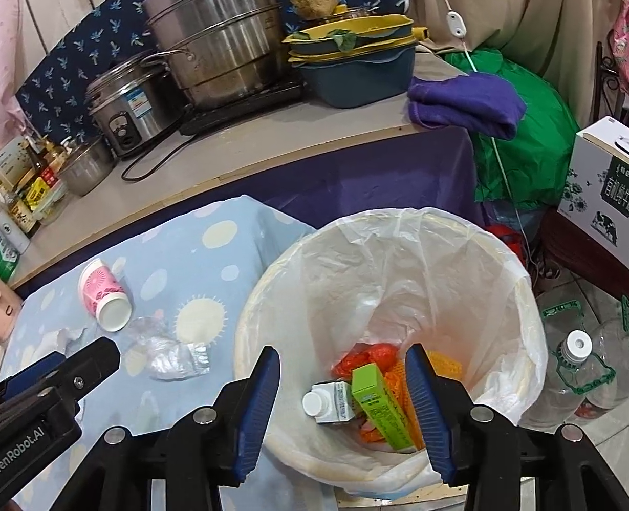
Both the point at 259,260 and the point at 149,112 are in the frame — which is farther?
the point at 149,112

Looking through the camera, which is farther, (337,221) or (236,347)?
(337,221)

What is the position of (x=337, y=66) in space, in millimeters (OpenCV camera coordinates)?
(30, -296, 432)

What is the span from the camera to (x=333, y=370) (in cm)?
41.3

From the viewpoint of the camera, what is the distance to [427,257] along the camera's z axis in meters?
0.311

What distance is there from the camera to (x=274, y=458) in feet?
0.720

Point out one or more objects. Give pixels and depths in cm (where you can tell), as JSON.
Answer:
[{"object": "cup", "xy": [101, 295], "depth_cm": 33.0}, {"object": "small white carton", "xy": [330, 401], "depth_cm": 31.8}, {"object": "green carton", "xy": [382, 405], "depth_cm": 29.4}, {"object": "green bag", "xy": [541, 136], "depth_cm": 48.8}, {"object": "milk box", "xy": [621, 198]}, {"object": "bin stand clear plastic jugs", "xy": [590, 366]}]

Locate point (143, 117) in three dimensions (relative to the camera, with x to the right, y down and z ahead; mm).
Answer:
(-445, -357, 675)

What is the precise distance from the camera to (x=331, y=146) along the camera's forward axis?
44.1 centimetres

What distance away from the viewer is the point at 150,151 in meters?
0.720

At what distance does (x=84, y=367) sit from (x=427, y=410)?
142 mm

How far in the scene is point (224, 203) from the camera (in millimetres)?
470

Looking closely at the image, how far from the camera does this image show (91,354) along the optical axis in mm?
120

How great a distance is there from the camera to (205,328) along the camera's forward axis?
31.4 centimetres

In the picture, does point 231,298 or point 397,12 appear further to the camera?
point 397,12

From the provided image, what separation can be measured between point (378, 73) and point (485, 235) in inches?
13.68

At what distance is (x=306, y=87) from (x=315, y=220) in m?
0.309

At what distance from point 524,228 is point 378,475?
2.422ft
